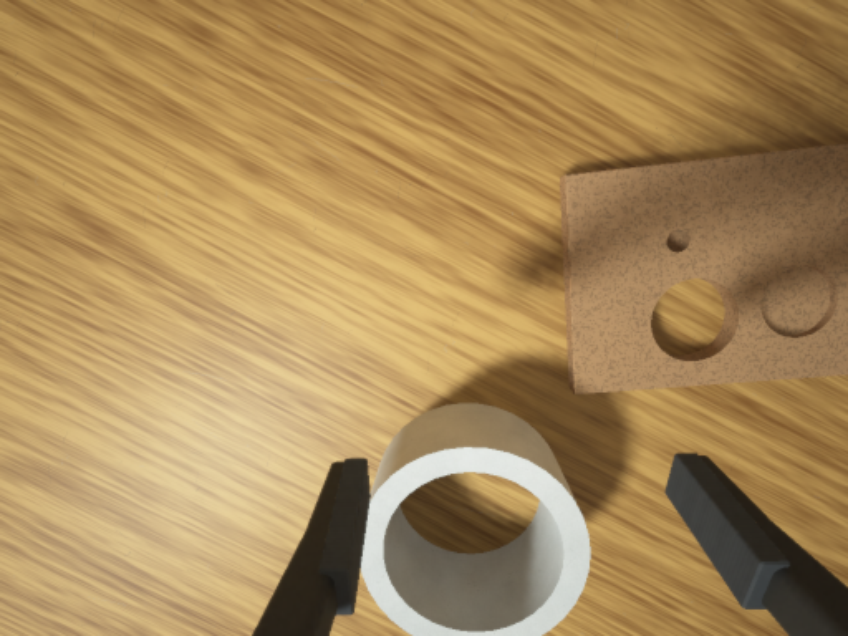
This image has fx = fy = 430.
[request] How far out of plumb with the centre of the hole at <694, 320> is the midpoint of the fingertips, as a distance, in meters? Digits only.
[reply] 0.095
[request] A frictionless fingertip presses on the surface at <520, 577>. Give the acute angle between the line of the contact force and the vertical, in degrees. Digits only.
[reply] 90
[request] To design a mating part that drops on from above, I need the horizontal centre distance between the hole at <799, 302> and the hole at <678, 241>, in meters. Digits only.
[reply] 0.061
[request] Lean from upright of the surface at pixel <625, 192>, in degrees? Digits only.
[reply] 90
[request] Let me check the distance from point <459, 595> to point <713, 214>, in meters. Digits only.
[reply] 0.210
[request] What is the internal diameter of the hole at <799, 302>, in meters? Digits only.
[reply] 0.032
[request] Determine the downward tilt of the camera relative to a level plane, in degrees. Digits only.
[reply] 79
